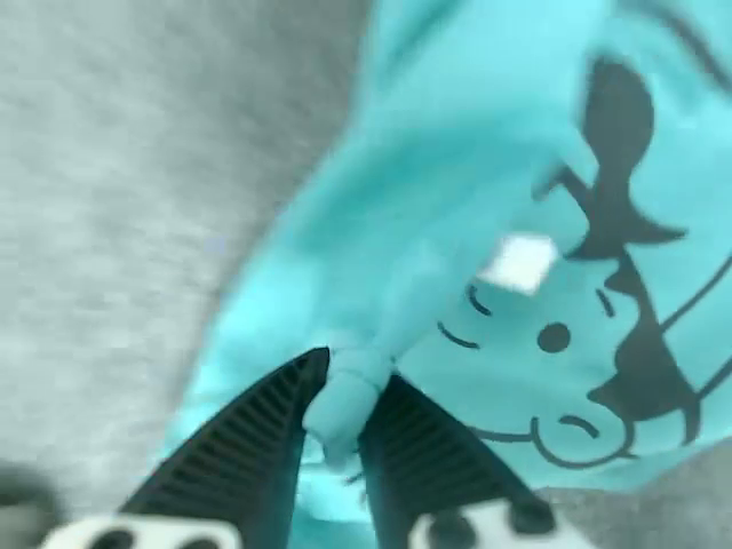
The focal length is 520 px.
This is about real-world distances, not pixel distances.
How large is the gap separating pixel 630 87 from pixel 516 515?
0.119 meters

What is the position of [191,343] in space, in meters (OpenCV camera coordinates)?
(-0.065, 0.026, 0.196)

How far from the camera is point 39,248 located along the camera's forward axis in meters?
0.196

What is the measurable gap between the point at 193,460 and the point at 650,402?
5.37 inches

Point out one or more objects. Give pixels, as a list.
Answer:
- teal shirt (479, 229)

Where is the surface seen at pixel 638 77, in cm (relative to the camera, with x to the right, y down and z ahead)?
(7.4, -5.3, 14.0)

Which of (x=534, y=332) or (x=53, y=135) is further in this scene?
(x=53, y=135)

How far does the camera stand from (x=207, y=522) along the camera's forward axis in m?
0.080

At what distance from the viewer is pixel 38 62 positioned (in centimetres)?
17.7

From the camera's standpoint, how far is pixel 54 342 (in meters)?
0.206

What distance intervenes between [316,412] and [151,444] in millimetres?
133

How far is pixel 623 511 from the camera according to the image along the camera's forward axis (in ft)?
0.605

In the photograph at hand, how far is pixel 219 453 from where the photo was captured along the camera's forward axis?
0.307 feet

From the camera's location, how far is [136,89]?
174 millimetres

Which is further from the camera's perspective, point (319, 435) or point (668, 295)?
point (668, 295)

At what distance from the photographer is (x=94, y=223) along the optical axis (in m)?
0.190

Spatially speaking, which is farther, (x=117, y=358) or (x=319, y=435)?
(x=117, y=358)

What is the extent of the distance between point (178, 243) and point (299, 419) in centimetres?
10.3
